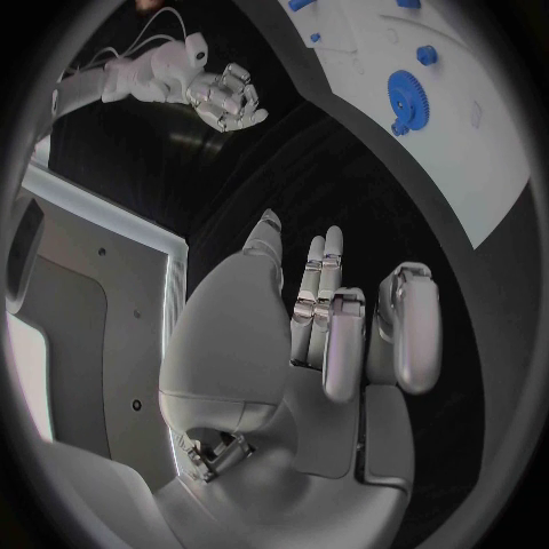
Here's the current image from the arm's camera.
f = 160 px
please estimate depth for the surface at (x=281, y=105)
(in cm) Digits only.
82.0

Which one's further back, the surface at (x=387, y=132) or the surface at (x=252, y=138)?
surface at (x=252, y=138)

Where along the depth axis is the surface at (x=397, y=158), counting from the camera (cm)? Digits only.
19.2

Distance of the surface at (x=366, y=133) relative to the surface at (x=397, y=158) (cm)? Digits only.
10.4

What distance is the surface at (x=382, y=158) from the camera at (cm)? Digits only.
24.4

Is the surface at (x=366, y=133) less than 10 cm away from where the picture was taken? Yes or no?
No

camera to the surface at (x=390, y=165) distance pls
(in cm) Digits only.
22.6

